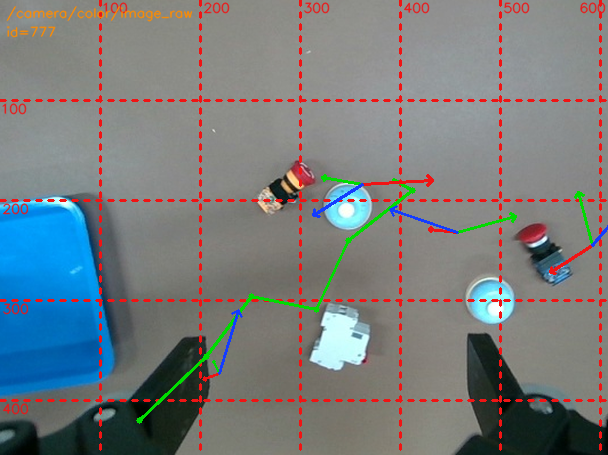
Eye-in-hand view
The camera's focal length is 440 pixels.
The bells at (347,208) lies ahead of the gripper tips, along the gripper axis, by 404 millimetres.
